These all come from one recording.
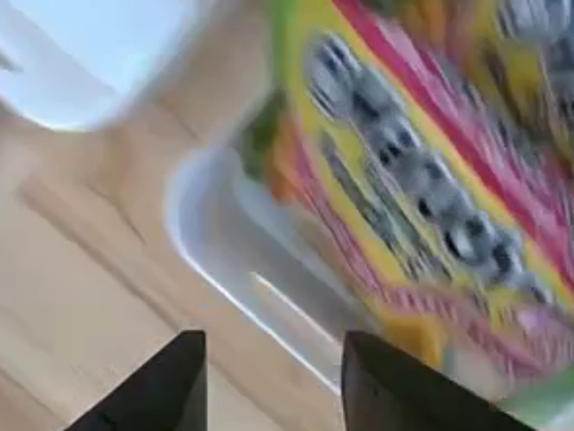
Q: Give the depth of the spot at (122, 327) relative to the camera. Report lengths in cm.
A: 28.6
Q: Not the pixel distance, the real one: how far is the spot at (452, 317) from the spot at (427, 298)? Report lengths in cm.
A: 0.8
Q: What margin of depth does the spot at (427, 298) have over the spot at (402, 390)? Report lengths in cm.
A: 9.1
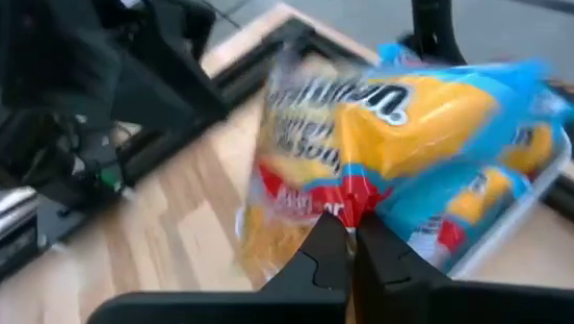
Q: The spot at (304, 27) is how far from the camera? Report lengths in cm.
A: 47.1
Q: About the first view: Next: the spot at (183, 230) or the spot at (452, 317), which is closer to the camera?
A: spot at (452, 317)
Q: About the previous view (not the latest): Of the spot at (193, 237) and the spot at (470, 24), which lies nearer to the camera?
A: spot at (470, 24)
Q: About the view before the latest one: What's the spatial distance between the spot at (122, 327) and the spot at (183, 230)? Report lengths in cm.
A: 5.6
